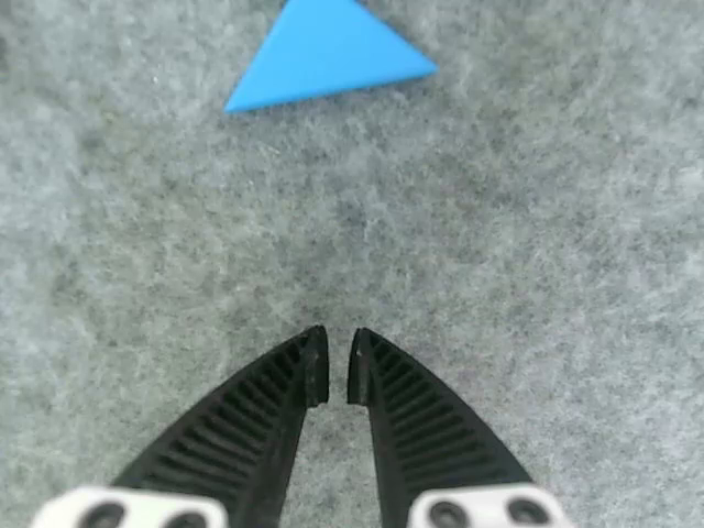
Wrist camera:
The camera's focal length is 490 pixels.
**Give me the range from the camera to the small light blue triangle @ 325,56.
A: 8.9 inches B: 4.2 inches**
B

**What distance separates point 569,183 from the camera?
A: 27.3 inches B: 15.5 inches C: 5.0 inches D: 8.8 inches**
C

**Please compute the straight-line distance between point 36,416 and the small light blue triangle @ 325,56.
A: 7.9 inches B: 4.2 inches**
B

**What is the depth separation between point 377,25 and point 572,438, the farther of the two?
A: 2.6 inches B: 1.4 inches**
B

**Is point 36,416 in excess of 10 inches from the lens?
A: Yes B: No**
B

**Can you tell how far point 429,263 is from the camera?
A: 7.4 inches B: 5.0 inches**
B

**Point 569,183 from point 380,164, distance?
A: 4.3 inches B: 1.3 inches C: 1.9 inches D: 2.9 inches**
C

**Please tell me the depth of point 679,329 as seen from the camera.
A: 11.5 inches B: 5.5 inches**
B

